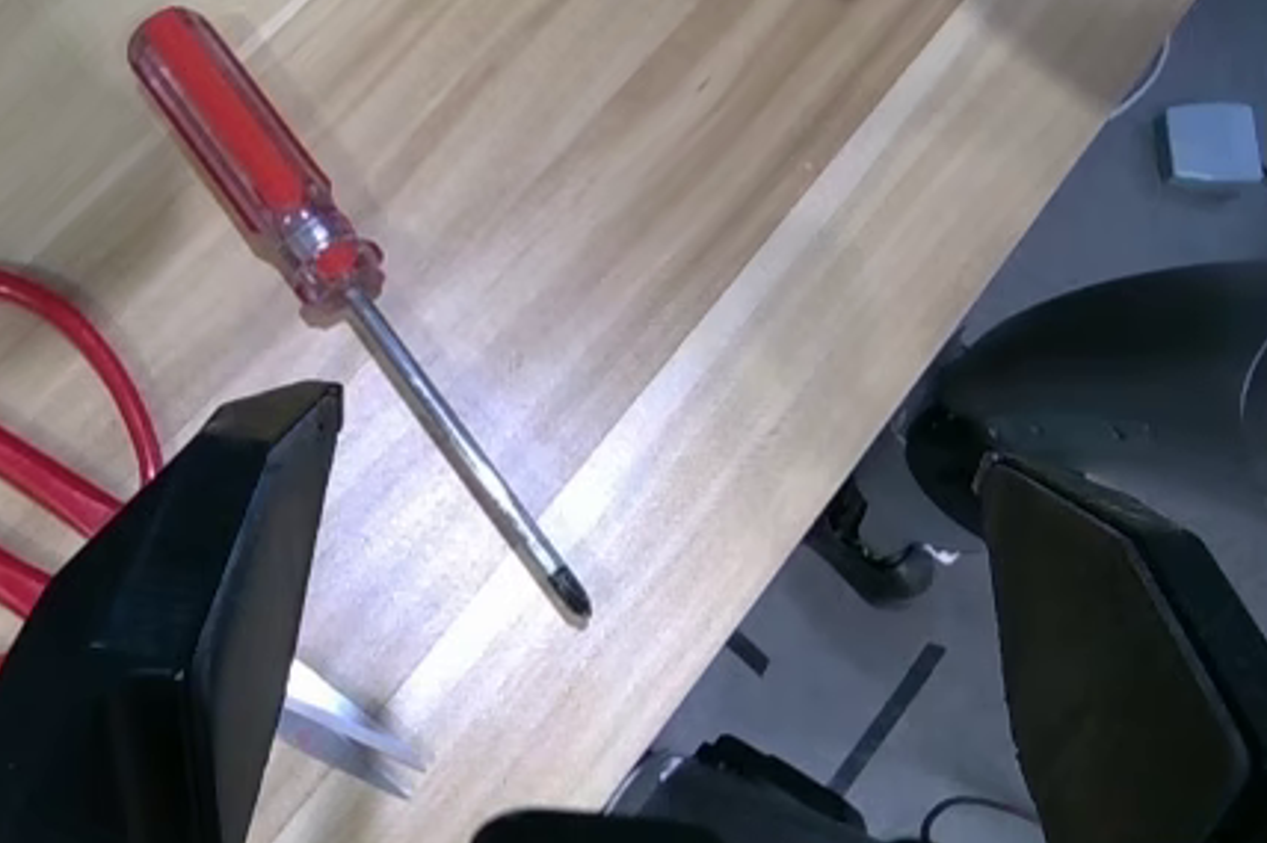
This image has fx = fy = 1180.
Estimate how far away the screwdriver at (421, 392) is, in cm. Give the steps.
Actual size ≈ 17.7 cm
Edge pixels: (149, 21), (587, 617)
Size in pixels = sqrt((587 - 149)^2 + (617 - 21)^2) = 740 px
Depth = focal length * actual size / size in pixels = 1180 * 17.7 / 740 = 28.2 cm
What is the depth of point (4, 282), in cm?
27.6
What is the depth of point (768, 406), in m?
0.29
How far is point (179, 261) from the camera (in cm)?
29.2
